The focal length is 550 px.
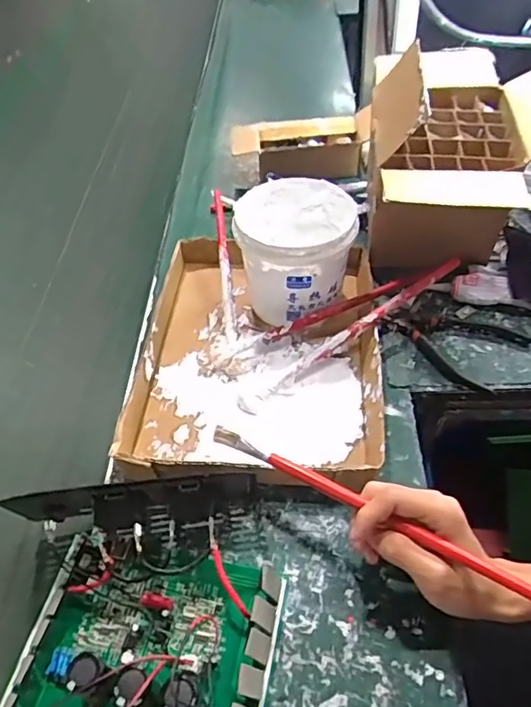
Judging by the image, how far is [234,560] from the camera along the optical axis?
0.442 metres

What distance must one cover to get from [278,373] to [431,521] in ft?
0.734

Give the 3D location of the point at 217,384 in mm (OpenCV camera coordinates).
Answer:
(-49, 32, 559)

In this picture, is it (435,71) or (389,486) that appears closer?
(389,486)

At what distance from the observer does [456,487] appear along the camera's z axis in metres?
1.062

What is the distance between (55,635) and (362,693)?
225 millimetres

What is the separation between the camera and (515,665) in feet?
1.771

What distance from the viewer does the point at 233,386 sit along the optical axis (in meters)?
0.553

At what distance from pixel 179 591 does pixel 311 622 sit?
10.4 centimetres

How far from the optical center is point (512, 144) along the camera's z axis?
56.9 centimetres

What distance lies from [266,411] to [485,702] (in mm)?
348

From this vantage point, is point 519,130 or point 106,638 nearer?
point 106,638

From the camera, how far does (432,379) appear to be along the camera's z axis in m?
0.548

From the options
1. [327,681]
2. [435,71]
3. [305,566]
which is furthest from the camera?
[435,71]

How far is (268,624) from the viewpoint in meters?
0.395

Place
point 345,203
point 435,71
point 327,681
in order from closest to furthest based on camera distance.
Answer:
point 327,681, point 345,203, point 435,71

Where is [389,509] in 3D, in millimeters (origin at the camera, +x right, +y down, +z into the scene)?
(88, 110, 386)

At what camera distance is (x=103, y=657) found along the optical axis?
39.5 centimetres

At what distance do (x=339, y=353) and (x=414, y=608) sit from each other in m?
0.261

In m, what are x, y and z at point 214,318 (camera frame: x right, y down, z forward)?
(-0.057, -0.039, 0.618)

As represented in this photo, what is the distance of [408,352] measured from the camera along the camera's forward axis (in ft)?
1.876

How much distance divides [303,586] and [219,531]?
0.272 feet

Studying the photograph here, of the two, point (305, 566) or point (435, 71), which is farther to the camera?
point (435, 71)
